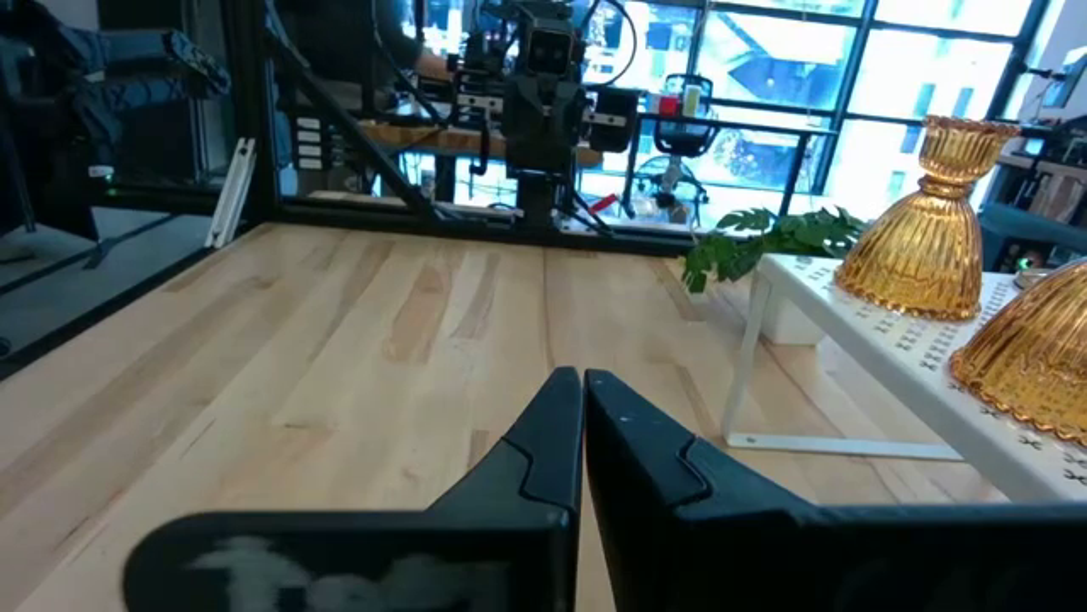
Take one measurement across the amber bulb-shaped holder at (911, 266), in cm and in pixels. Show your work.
True size ≈ 9.3 cm
Edge pixels: (902, 312), (946, 118)
Size in pixels = √((946 − 902)² + (312 − 118)²) = 199 px
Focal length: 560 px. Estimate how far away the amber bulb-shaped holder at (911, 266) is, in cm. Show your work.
Depth = focal length × true size / size in pixels = 560 × 9.3 / 199 = 26.2 cm
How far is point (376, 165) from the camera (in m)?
0.717
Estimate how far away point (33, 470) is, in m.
0.304
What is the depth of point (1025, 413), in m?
0.188
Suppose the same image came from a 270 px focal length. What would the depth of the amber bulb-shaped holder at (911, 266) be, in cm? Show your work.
Depth = focal length × true size / size in pixels = 270 × 9.3 / 199 = 12.6 cm
